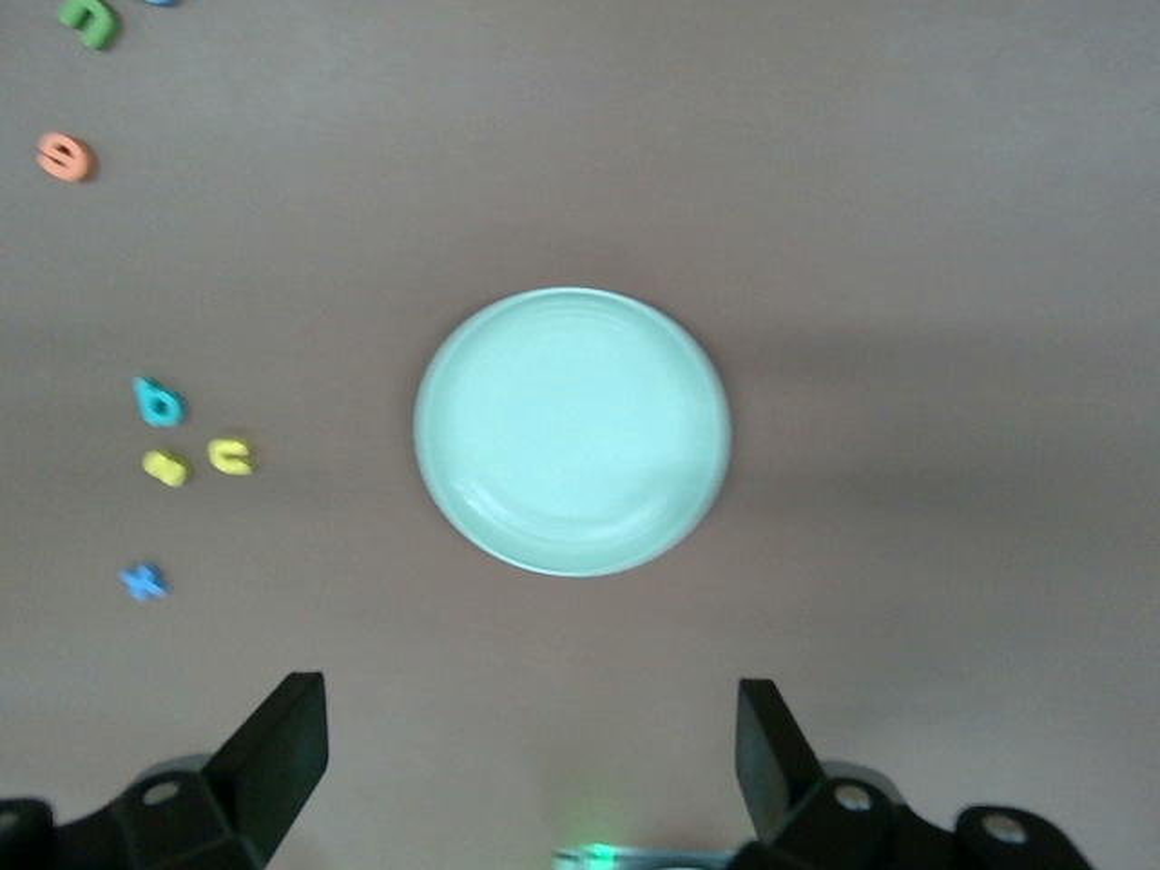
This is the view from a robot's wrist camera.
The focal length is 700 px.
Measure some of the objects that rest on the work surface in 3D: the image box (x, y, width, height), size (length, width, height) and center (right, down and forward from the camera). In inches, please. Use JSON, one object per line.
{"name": "turquoise plate", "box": [415, 288, 315, 288], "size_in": [7.8, 7.6, 0.9], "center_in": [-0.2, 0.1, 18.5]}

